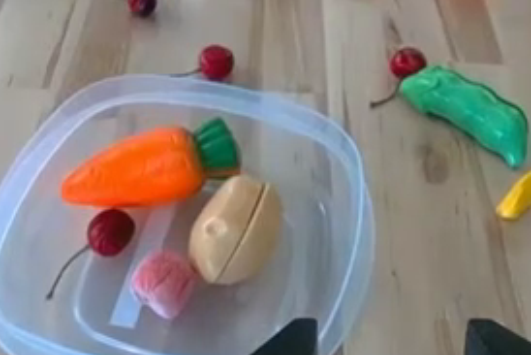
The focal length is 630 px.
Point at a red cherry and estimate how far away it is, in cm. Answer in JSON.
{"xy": [109, 233], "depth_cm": 30.2}
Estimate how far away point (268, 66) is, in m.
0.409
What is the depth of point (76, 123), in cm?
35.7
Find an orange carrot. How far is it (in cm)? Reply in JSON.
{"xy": [132, 169], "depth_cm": 30.4}
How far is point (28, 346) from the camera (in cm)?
28.0
